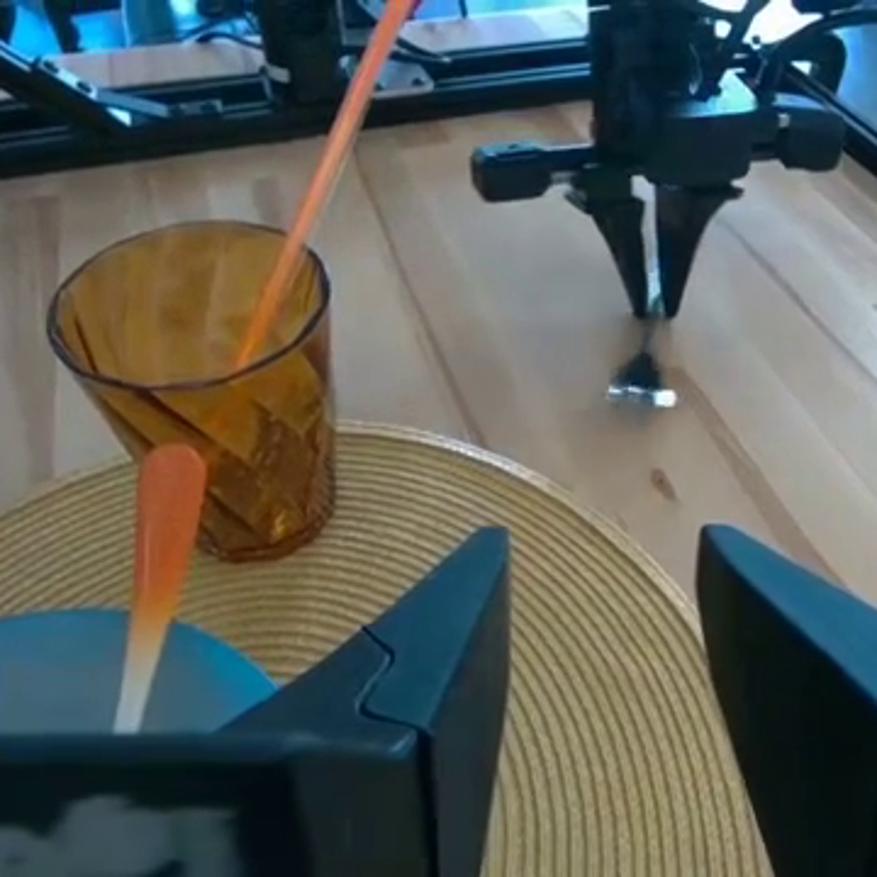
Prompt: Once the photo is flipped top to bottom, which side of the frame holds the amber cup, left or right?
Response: Left.

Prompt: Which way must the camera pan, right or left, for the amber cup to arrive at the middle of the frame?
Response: Left.

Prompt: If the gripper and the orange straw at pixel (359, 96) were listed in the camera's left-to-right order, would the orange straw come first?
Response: Yes.

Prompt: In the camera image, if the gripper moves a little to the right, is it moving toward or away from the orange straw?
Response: Away from.

